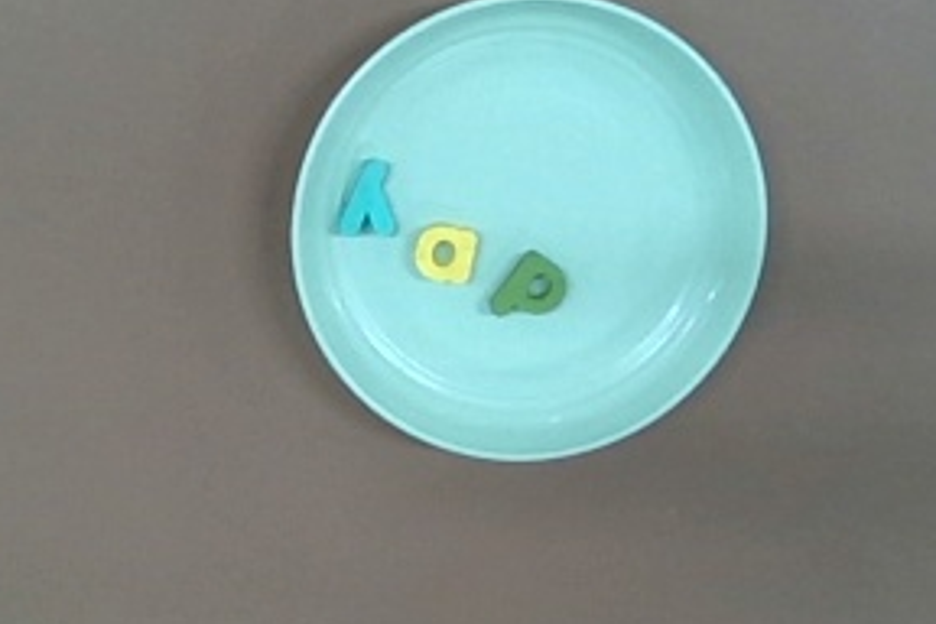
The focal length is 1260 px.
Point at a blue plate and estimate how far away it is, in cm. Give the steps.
Pixel: (550, 121)
Opposite edges: (294, 225), (765, 225)
Size in pixels = 765 - 294 = 471 px
Real size ≈ 19.7 cm
Distance from the camera = focal length × real size / size in pixels = 1260 × 19.7 / 471 = 52.7 cm
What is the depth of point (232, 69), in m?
0.521
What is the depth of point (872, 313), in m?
0.564
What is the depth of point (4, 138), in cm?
52.4
